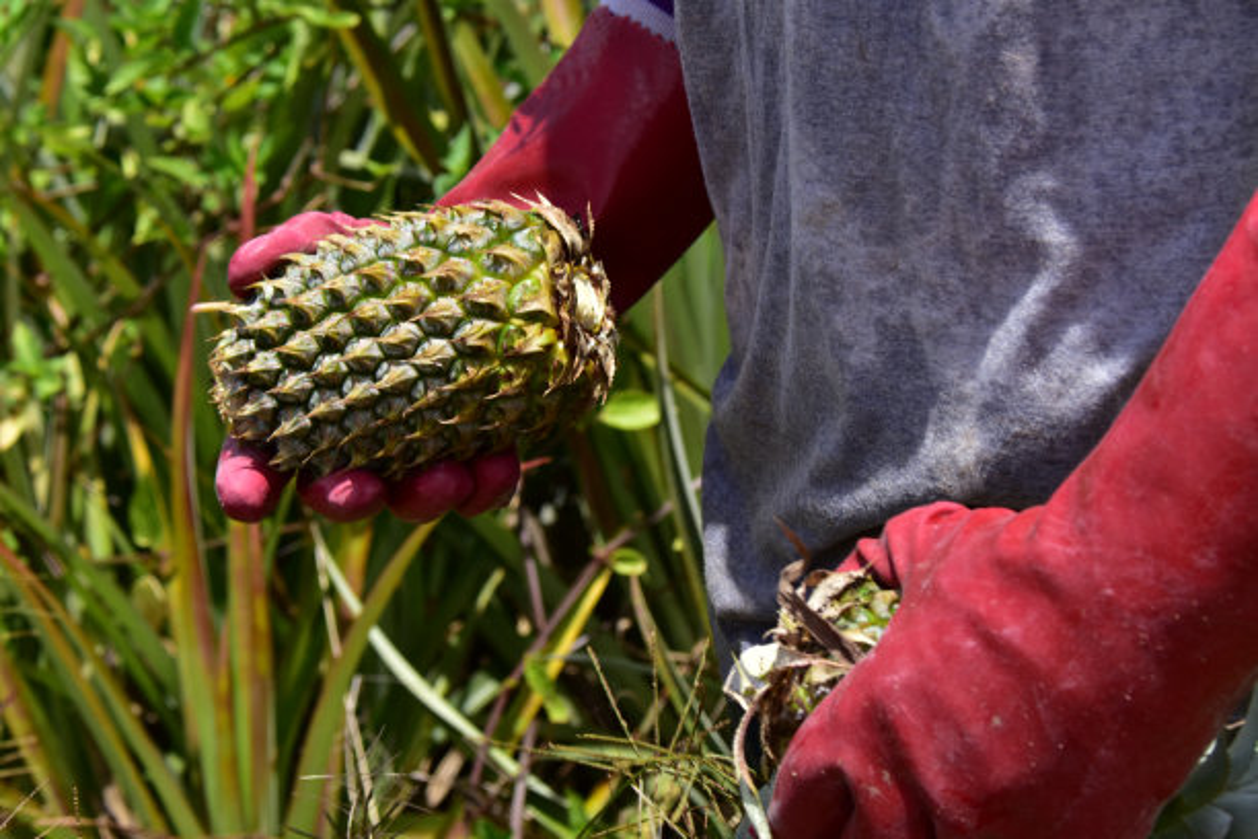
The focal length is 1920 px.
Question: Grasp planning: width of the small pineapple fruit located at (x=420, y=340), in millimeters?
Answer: 89 mm

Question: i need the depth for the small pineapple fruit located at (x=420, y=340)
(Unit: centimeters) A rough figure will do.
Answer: About 69 cm.

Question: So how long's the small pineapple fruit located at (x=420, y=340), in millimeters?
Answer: Around 145 mm, longest side.

